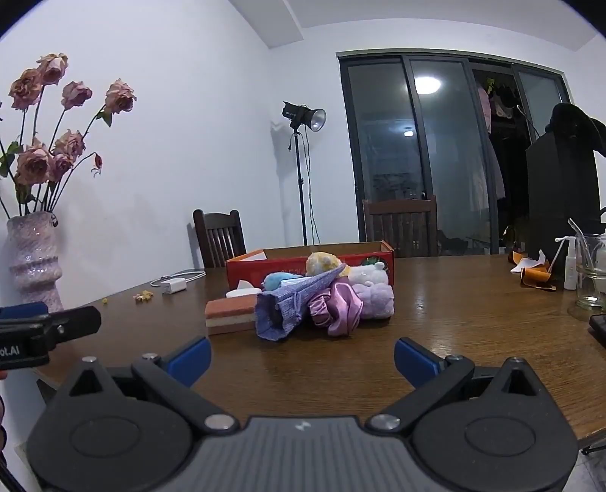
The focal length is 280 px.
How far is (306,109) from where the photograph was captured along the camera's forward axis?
1773 mm

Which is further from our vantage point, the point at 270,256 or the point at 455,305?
the point at 270,256

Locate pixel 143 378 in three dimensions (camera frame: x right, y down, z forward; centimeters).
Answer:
(-4.8, 3.2, 7.1)

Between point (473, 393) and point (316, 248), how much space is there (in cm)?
67.1

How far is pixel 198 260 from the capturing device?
3.809 ft

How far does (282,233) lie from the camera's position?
2.243 meters

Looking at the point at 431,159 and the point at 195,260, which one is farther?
the point at 431,159

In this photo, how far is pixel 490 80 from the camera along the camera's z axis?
1.910m

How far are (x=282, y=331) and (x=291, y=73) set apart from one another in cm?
244.4

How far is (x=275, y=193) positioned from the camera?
2.125 meters

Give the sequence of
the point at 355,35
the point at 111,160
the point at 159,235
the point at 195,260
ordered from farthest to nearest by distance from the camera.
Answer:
the point at 355,35, the point at 195,260, the point at 159,235, the point at 111,160

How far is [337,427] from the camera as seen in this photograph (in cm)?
5.4

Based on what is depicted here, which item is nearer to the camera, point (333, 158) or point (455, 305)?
point (455, 305)

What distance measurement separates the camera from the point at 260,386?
0.232 m

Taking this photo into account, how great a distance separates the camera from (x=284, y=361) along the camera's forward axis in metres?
0.276

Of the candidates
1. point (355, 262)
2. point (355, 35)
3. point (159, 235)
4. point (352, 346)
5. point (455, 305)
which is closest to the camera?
point (352, 346)

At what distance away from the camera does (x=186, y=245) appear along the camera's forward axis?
42.56 inches

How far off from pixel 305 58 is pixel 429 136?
4.146 ft

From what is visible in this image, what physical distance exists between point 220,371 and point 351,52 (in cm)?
257.2

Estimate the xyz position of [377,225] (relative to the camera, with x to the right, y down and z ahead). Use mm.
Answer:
(412, -270, 1530)

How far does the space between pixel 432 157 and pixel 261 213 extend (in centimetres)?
144.3

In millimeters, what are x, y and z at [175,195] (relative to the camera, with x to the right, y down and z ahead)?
(-510, -308, 1006)

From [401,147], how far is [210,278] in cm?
195.0
